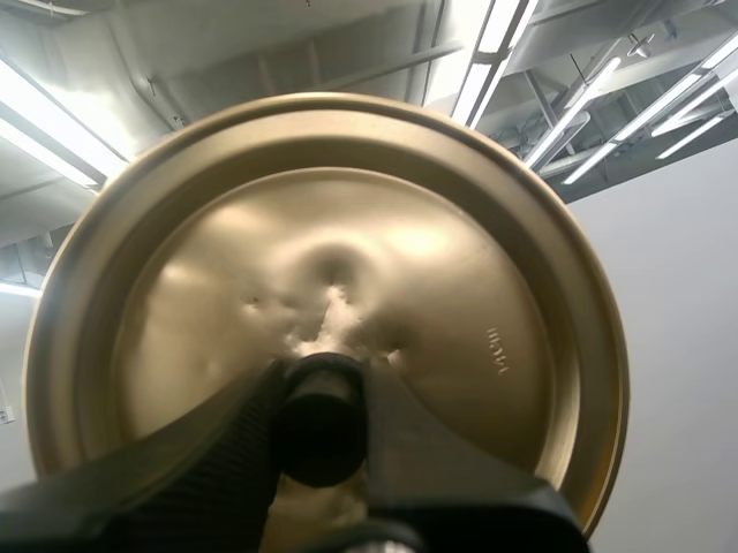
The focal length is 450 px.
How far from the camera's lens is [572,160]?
16.139 feet

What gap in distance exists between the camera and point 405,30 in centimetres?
199.2

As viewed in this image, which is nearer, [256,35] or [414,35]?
[256,35]

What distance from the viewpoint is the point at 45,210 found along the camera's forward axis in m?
2.390

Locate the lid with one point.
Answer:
(461,289)

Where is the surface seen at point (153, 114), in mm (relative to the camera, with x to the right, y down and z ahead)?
(-1021, -736, 2034)

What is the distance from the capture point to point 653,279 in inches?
22.39

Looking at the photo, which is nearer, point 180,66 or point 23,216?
point 180,66

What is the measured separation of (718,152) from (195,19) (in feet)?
5.689

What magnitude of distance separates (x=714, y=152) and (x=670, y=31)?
3396mm

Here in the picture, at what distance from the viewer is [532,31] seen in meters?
2.382

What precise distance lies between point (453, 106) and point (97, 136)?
1.872 m

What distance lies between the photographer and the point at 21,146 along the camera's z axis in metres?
1.686

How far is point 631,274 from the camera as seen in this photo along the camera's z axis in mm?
569

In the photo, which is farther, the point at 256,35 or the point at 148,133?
the point at 148,133

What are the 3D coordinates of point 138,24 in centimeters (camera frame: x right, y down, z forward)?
(-87.7, -92.4, 163.3)

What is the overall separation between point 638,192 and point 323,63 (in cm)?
180.4

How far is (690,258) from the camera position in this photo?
57.5cm
